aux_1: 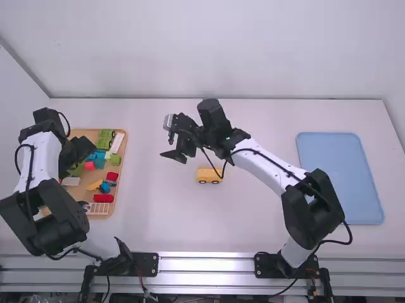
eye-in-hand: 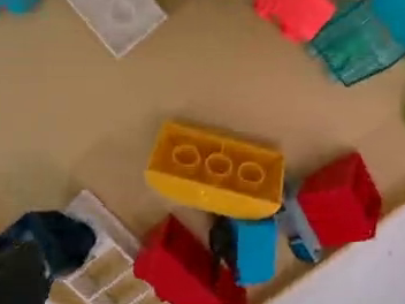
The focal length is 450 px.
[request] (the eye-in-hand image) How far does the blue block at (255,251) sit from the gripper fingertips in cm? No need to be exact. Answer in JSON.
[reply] {"answer_cm": 13}
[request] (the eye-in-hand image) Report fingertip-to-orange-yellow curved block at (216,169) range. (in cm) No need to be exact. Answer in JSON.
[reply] {"answer_cm": 13}
